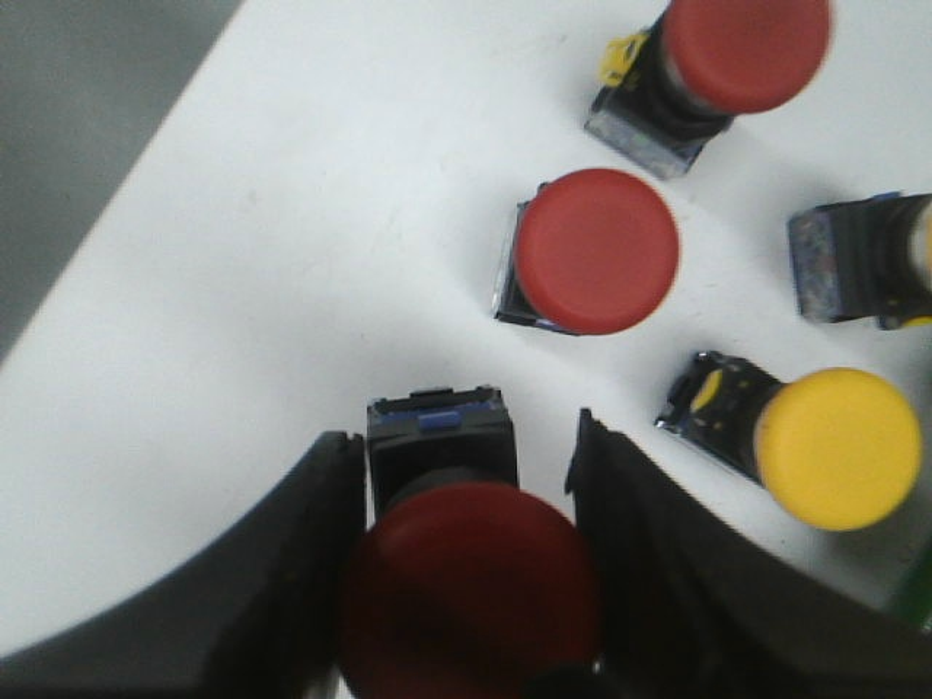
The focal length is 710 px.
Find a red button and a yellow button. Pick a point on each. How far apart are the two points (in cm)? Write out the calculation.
Red button: at (597, 251), depth ≈ 16.1 cm
Yellow button: at (836, 436), depth ≈ 16.6 cm
Offset in the image plane ≈ 7.0 cm
Depth offset = 16.6 - 16.1 = 0.5 cm
Distance = √(offset in the image plane² + depth offset²) = √(7.0² + 0.5²) = 7.0 cm
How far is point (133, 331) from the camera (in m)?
0.228
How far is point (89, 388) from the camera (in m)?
0.227
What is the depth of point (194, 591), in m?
0.073
